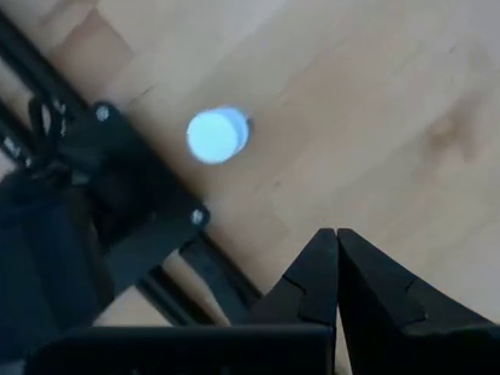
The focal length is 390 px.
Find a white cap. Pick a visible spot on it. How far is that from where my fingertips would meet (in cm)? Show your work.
Where the fingertips would meet: pixel (329, 249), depth ≈ 11.0 cm
White cap: pixel (219, 128), depth ≈ 24.5 cm
Forward = object depth − fingertip depth = 24.5 − 11.0 = 13.5 cm
Right of the fingertips ≈ -5.6 cm
Down from the fingertips ≈ -5.2 cm
Distance = √(forward² + right² + down²) = √(13.5² + (-5.6)² + (-5.2)²) = 15.5 cm
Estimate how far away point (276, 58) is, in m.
0.30
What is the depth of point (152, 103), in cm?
30.9
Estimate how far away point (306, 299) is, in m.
0.07
